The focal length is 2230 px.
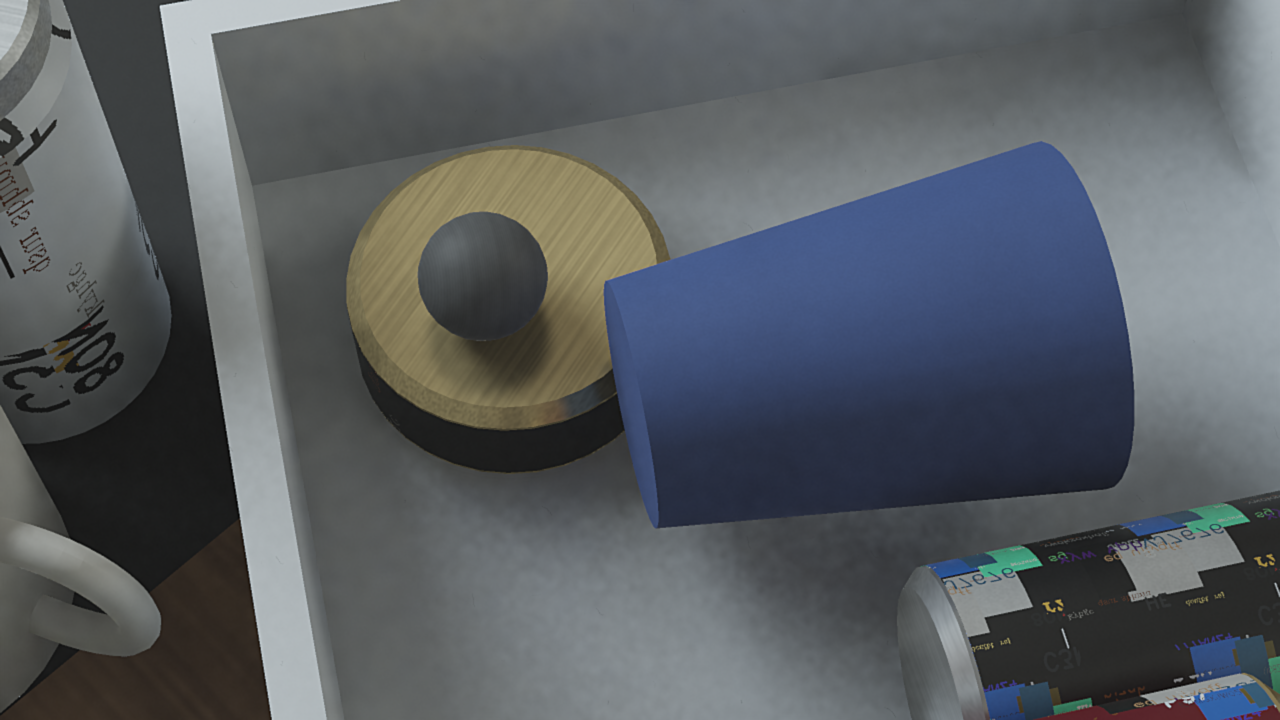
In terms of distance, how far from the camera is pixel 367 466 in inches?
23.23

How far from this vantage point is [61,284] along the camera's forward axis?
21.03 inches

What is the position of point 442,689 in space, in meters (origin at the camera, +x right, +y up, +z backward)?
(-0.050, -0.083, -0.561)

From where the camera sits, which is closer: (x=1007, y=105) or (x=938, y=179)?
(x=938, y=179)

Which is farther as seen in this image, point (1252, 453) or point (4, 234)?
point (1252, 453)

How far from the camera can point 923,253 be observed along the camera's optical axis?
51.1cm

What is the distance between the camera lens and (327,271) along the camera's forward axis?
61.8 centimetres

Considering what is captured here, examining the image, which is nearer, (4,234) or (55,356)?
(4,234)

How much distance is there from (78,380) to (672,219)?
0.17 metres

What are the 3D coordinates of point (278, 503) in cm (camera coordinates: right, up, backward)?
(-8.2, -3.3, -50.6)

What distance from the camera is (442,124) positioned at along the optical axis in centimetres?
62.5

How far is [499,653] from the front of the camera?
1.857ft

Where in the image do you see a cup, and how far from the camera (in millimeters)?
[882,353], 505 millimeters

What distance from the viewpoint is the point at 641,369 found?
0.51 metres

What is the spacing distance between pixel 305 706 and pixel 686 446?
0.10 metres

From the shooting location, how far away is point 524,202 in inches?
23.13

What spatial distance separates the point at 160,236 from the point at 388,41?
94mm
